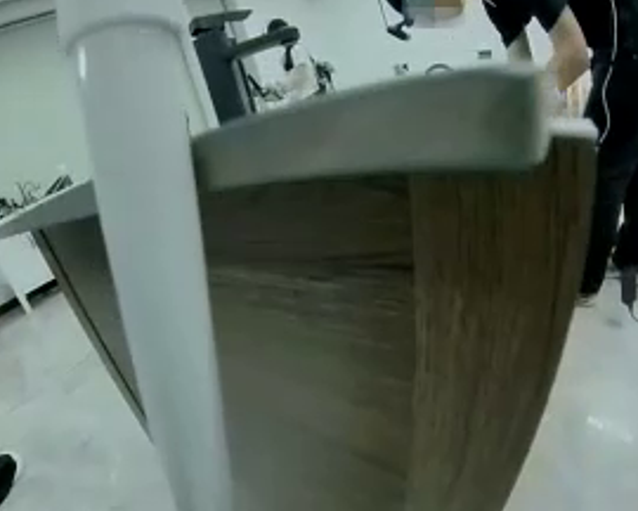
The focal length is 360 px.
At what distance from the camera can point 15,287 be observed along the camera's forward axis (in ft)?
7.10

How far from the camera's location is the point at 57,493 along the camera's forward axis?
0.71m

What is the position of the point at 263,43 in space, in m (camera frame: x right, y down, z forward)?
(-0.064, -0.307, 0.506)

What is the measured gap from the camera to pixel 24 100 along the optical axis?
2.50 metres

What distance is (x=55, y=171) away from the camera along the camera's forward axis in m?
2.75

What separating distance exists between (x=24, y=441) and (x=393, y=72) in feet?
17.22

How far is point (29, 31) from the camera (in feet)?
8.15

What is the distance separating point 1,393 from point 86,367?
53.8 centimetres

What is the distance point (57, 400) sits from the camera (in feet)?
3.78

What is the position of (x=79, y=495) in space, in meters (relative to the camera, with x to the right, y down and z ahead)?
(-0.662, 0.676, 0.712)

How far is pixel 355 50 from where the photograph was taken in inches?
187.78

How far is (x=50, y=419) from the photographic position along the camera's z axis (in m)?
1.04

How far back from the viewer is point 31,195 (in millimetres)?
2431

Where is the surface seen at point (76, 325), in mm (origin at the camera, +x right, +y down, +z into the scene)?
(-1465, 376, 1829)
